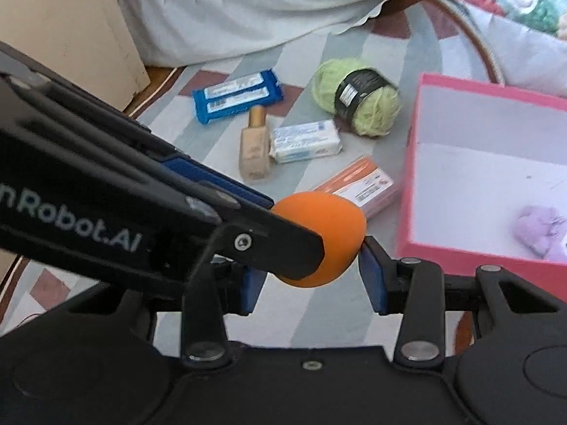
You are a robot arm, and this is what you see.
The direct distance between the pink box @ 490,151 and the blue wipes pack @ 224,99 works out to 37.8 centimeters.
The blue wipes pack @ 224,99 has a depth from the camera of 51.8 centimeters.
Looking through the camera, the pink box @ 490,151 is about 43.1 centimeters away.
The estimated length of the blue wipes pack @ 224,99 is 13.1 centimeters.
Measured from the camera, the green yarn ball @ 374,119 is 43.2 centimeters away.
